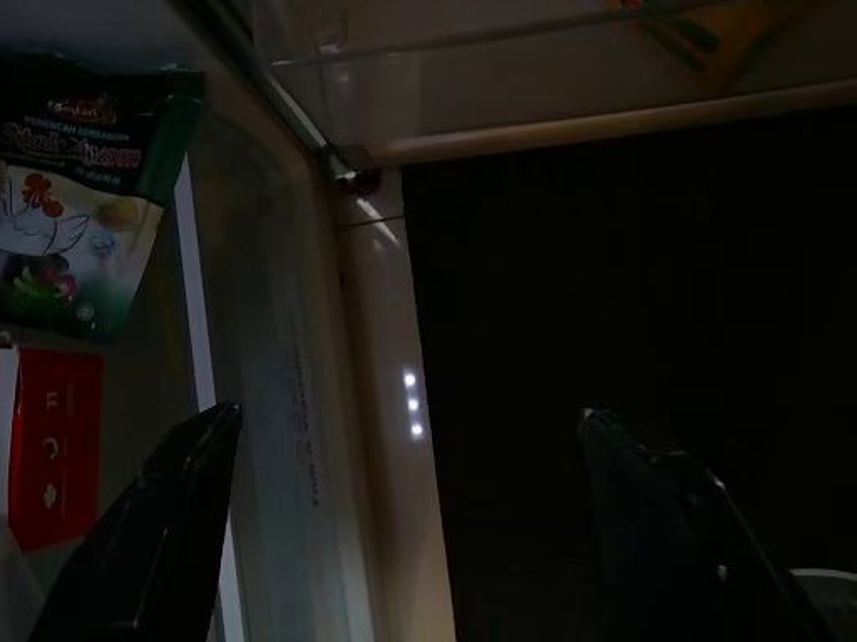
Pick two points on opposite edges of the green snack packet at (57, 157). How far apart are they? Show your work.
Physical span: about 15.9 cm
Opposite edges: (37, 326), (69, 63)
Span in the image = sqrt((69 - 37)^2 + (326 - 63)^2) = 265 px
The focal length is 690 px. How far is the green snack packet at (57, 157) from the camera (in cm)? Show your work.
Distance from the camera = focal length * physical span / span in the image = 690 * 15.9 / 265 = 41.4 cm
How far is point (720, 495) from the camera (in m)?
0.083
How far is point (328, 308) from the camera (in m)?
0.637
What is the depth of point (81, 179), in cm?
40.4
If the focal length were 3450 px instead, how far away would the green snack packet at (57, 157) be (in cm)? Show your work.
Distance from the camera = focal length * physical span / span in the image = 3450 * 15.9 / 265 = 207.0 cm
